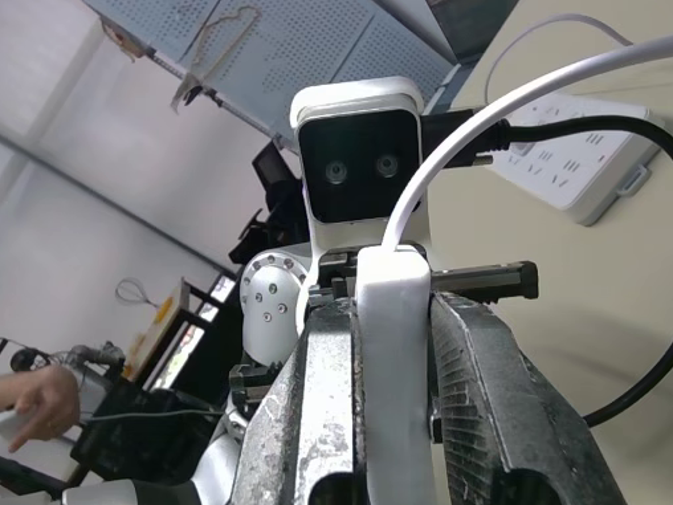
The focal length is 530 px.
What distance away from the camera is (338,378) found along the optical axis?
7.0 cm

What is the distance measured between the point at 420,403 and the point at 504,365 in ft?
0.11

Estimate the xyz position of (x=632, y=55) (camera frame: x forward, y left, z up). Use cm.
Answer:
(9.6, -5.4, 3.6)

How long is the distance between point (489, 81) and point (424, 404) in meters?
0.70

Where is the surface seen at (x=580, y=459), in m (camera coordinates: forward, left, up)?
(0.060, -0.029, -0.024)

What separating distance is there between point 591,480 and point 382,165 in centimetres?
13.8

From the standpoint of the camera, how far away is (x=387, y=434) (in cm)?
10.2

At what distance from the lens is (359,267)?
10.1cm

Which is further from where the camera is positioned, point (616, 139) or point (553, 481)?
point (616, 139)

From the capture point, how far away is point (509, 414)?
64mm

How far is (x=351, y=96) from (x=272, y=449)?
0.14m

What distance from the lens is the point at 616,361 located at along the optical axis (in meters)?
0.29

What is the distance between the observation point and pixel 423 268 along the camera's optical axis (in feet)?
0.32

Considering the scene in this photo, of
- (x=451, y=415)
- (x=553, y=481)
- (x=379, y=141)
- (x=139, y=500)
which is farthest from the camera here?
(x=139, y=500)

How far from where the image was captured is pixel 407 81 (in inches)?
7.60

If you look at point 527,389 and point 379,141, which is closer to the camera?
point 527,389

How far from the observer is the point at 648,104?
1.267ft

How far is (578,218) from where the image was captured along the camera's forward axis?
0.36 m

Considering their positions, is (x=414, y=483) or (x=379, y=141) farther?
(x=379, y=141)

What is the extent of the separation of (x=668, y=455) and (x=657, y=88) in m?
0.28

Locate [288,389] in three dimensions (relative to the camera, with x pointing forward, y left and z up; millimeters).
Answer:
(72, 7, -19)

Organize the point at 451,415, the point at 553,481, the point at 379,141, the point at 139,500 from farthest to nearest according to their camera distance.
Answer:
the point at 139,500 > the point at 379,141 > the point at 451,415 > the point at 553,481

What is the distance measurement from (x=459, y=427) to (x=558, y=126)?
0.495 feet
